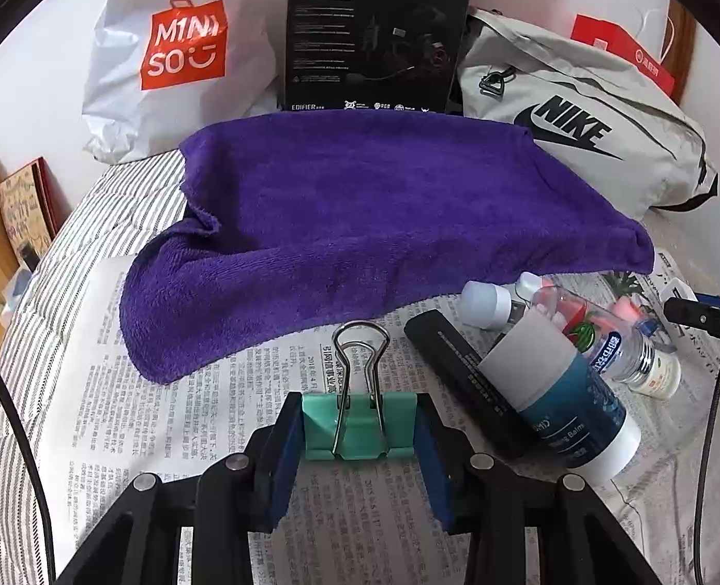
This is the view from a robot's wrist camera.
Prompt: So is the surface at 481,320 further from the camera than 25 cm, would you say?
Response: No.

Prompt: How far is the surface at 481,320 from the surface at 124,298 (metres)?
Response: ~0.165 m.

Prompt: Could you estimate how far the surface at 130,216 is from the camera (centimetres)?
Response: ~20.7 cm.

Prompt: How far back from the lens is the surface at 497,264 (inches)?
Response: ~6.3 in.

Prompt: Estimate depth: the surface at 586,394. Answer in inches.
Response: ~3.5 in.

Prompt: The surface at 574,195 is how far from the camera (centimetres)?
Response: ~24.3 cm.

